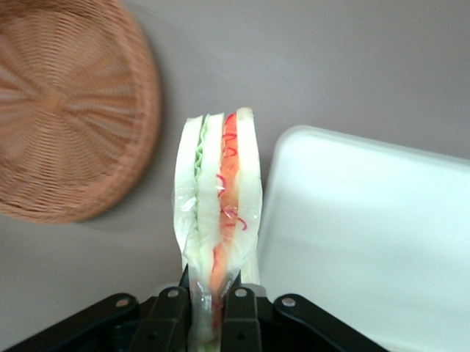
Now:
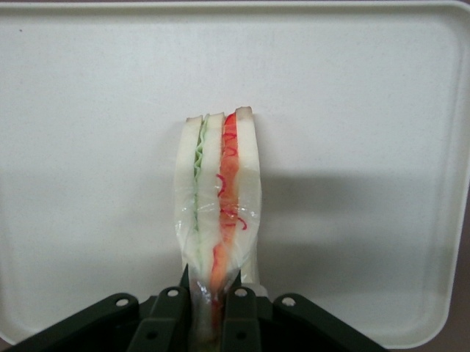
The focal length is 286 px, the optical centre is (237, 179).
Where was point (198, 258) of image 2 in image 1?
moved
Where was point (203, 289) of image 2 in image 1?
moved
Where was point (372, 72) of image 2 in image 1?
out of view
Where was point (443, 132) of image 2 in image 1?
out of view
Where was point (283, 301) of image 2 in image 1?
on the gripper
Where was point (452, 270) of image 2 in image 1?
out of view
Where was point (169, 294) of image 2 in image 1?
on the gripper
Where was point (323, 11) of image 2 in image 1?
out of view
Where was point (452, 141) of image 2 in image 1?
out of view
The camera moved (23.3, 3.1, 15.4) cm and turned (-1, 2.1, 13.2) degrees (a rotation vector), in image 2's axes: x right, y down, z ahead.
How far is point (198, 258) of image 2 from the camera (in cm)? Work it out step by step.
Match in image 1: it moved, so can't triangulate
Estimated depth ≈ 13.0 cm
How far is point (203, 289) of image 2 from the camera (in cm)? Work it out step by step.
Match in image 1: it moved, so can't triangulate
Estimated depth ≈ 12.3 cm
